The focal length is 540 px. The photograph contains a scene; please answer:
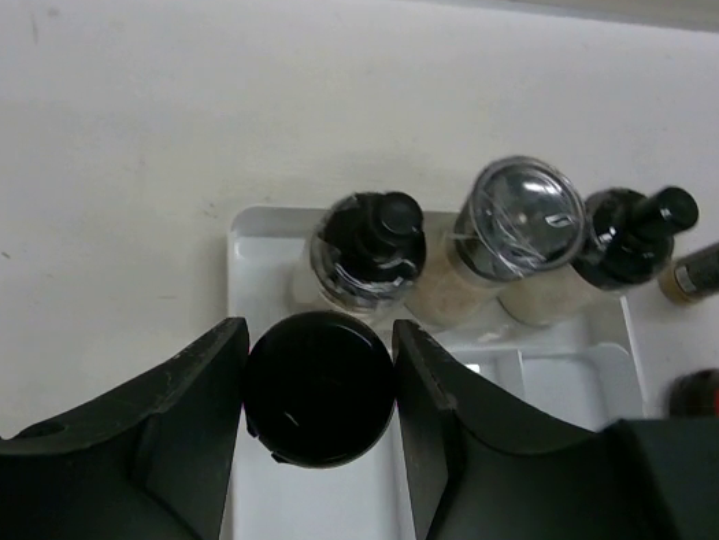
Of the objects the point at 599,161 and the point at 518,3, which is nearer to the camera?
the point at 599,161

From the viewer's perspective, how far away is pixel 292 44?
1.416 ft

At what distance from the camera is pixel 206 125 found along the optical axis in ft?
1.282

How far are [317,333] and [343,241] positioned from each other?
126 mm

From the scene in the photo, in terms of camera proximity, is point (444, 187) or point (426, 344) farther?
point (444, 187)

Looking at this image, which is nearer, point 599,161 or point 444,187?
point 444,187

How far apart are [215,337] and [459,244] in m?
0.186

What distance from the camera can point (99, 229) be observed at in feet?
1.144

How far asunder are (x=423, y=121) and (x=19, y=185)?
0.301 m

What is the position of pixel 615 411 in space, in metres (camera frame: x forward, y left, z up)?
(0.371, -0.176, -0.097)

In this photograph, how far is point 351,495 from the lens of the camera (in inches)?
12.94

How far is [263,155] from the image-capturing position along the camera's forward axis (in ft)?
1.291

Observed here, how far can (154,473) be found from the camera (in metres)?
0.075

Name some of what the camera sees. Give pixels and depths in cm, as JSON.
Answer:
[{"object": "small black-capped shaker", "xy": [367, 244], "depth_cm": 25.1}, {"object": "grey-lidded jar", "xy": [518, 217], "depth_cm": 26.3}]

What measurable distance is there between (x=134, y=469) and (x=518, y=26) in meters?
0.523

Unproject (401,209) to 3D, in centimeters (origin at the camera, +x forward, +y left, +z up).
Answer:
(24.0, -1.9, 2.7)

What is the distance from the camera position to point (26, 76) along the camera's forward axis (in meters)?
0.372

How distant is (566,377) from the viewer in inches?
15.18
